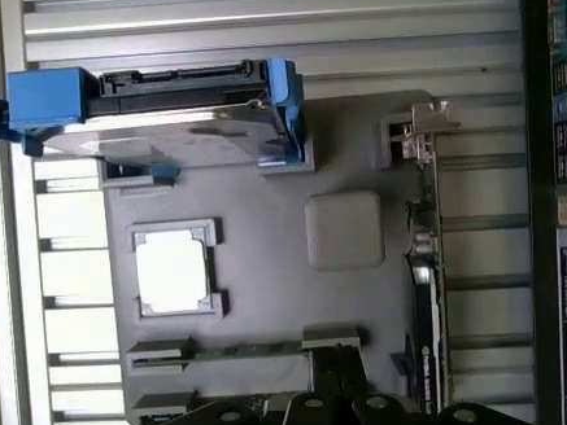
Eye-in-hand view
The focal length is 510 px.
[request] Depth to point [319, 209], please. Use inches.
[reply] About 7.5in
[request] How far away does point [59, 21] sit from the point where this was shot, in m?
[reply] About 0.346m
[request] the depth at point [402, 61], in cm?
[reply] About 32.8cm
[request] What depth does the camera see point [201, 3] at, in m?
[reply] About 0.338m
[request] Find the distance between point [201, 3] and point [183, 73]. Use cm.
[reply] About 18.1cm
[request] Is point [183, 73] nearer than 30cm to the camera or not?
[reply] Yes
